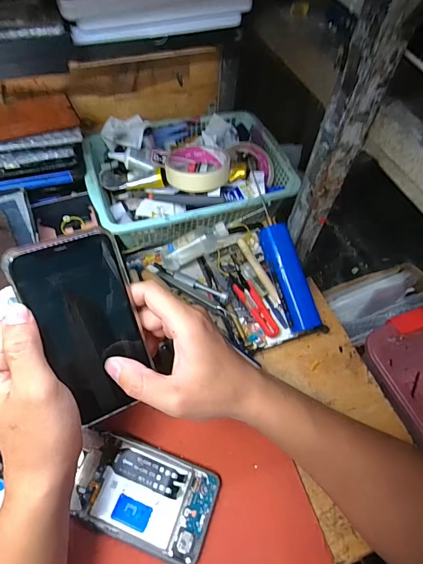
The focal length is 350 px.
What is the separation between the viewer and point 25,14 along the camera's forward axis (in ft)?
1.00

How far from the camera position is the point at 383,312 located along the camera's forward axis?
21.17 inches

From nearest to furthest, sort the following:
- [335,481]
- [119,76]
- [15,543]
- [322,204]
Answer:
[15,543] → [335,481] → [322,204] → [119,76]

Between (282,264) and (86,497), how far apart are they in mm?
312

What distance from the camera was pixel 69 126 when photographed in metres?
0.41

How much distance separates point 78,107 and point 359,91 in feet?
1.19

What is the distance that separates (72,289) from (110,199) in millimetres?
272

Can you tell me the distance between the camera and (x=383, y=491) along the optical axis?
0.27m

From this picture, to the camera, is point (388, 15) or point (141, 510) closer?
point (388, 15)

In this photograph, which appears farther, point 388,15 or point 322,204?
point 322,204

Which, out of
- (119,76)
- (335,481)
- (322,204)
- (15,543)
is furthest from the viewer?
(119,76)

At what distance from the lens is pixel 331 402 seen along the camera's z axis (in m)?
0.38

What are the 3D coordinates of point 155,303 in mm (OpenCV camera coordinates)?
(-44, 17, 277)

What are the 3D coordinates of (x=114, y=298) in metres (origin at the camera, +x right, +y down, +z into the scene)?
(-0.077, 0.013, 0.276)

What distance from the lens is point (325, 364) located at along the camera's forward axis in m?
0.41

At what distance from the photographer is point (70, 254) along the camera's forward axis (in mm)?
257

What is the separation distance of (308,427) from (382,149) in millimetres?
244

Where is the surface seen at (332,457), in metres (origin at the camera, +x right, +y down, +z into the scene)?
(0.099, 0.143, 0.285)

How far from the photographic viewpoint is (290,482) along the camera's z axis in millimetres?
339

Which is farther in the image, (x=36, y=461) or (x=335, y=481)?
(x=335, y=481)

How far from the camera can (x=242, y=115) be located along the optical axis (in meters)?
0.54

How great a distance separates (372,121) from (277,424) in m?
0.27

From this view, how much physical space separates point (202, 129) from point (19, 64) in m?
0.27
